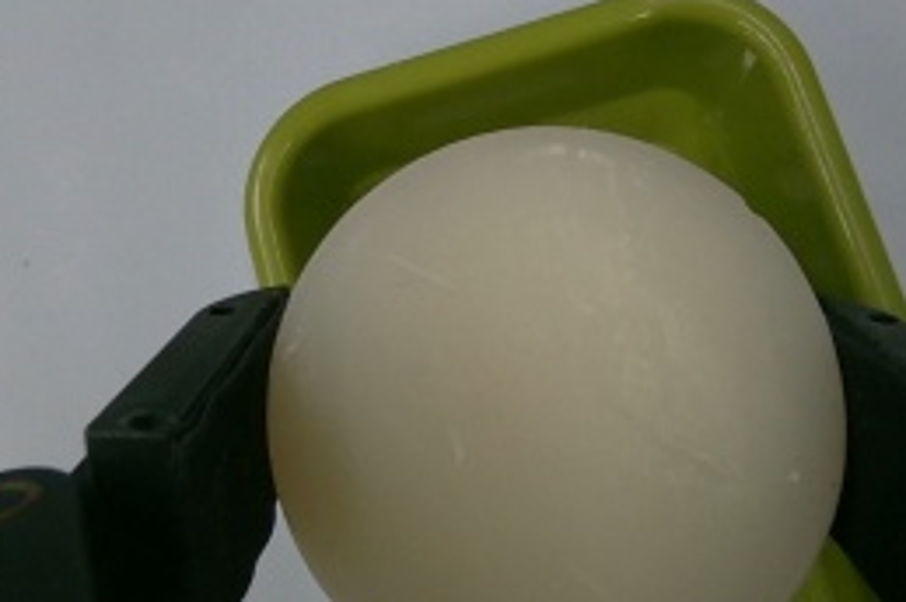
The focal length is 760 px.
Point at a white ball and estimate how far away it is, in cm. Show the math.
Location: (561, 425)
Edge pixels: (271, 413), (841, 413)
Size in pixels = 841 − 271 = 570 px
True size ≈ 6.1 cm
Depth = focal length × true size / size in pixels = 760 × 6.1 / 570 = 8.1 cm
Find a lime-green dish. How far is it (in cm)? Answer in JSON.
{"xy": [669, 64], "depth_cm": 12.8}
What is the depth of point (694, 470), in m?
0.074
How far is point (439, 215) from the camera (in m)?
0.079
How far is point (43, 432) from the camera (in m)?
0.154
